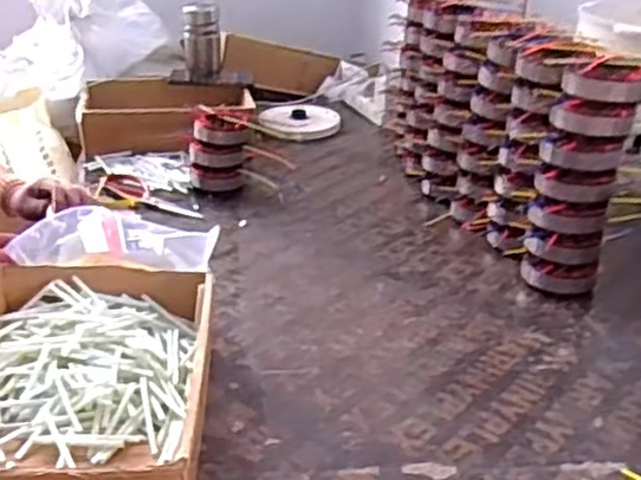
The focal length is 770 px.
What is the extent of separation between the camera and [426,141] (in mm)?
1227

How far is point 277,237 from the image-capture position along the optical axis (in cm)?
109.8

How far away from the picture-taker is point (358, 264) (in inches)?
40.59

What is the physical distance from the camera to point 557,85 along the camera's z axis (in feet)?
3.04

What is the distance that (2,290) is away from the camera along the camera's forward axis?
2.551 ft

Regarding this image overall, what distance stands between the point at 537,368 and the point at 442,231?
1.143ft

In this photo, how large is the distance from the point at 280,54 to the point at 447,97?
2.249 ft

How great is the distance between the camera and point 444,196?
1.19 meters

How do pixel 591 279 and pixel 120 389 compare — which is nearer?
pixel 120 389

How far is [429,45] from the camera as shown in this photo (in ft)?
3.97

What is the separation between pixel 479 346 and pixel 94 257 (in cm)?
45.7

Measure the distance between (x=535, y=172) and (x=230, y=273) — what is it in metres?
0.39

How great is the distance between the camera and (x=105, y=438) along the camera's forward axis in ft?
2.16

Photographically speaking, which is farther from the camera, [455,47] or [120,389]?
[455,47]

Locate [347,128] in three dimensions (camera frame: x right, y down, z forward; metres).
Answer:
(0.048, -0.216, 1.553)

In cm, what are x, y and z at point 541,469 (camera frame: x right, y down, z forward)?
(19.1, 20.3, 69.1)

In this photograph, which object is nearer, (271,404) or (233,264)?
(271,404)

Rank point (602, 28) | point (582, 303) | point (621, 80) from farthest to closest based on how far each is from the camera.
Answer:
point (602, 28), point (582, 303), point (621, 80)

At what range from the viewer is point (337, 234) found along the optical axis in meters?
1.12

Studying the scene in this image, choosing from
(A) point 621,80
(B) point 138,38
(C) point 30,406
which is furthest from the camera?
(B) point 138,38

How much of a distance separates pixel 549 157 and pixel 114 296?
518 mm

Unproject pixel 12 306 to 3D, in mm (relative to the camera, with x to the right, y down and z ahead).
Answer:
(-331, 71, 791)

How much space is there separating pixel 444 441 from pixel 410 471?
0.06m
